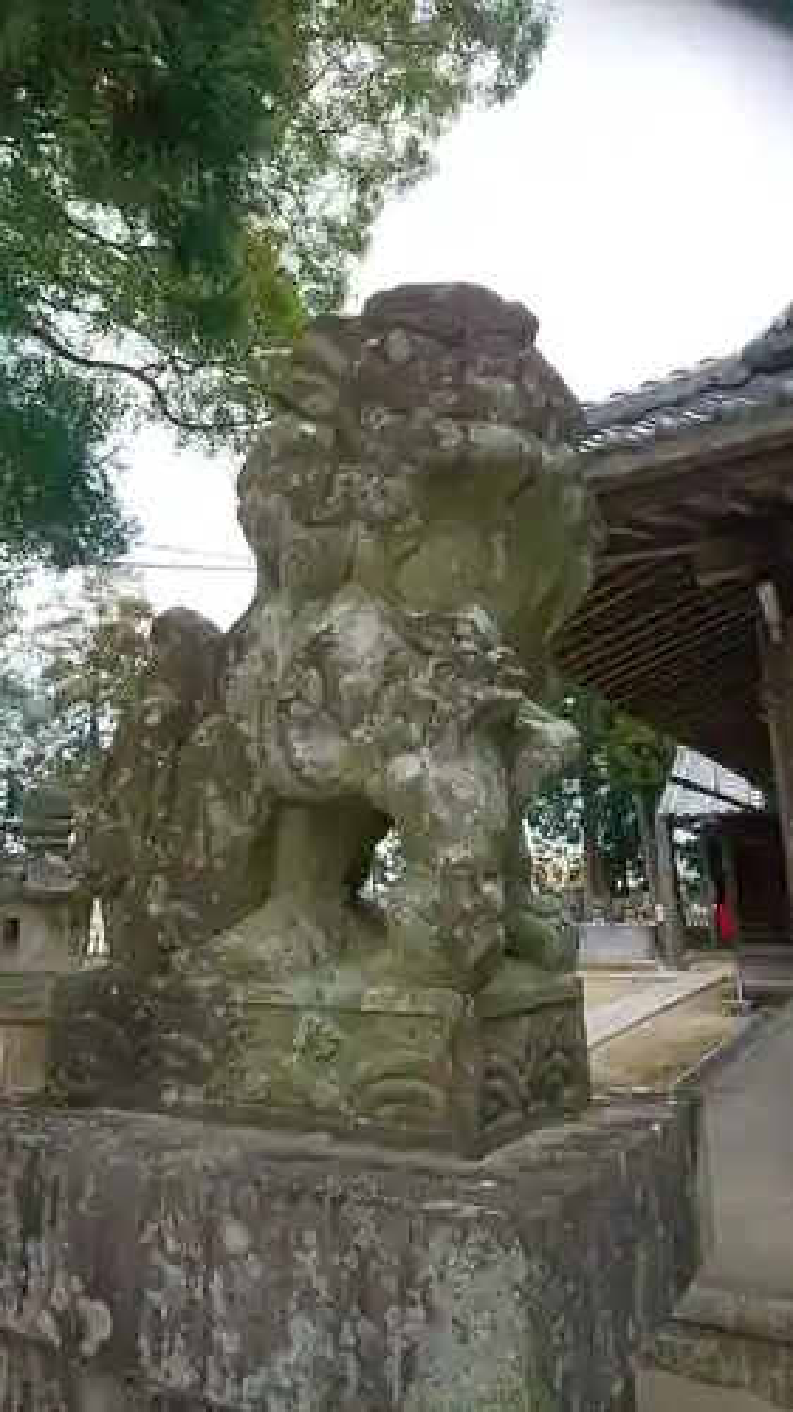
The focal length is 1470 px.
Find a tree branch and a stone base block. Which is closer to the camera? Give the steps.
Tree branch: at (134, 377), depth ~ 429.5 cm
Stone base block: at (356, 1054), depth ~ 175.8 cm
Depths: 175.8 < 429.5
Closer to the camera: stone base block
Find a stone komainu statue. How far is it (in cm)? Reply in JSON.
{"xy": [365, 670], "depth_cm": 182.0}
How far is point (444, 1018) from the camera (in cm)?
172.1
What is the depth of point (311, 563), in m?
1.893
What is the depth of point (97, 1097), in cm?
186.2
